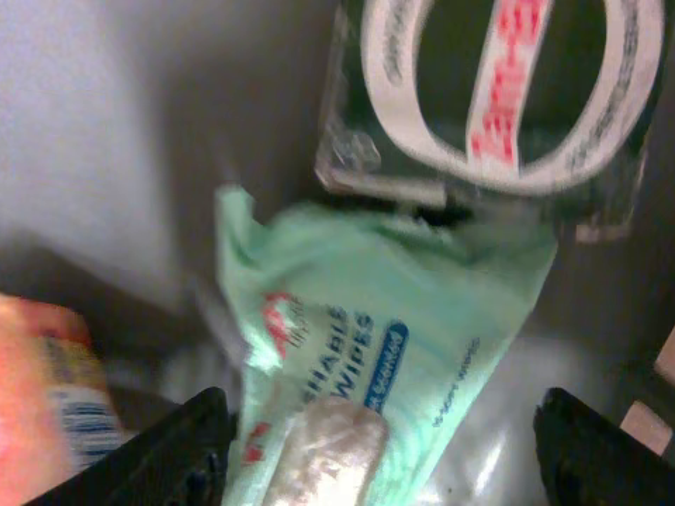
- Estimate the distance between the fingertips and the teal packet near x=383, y=302.
- My estimate: 0.023 m.
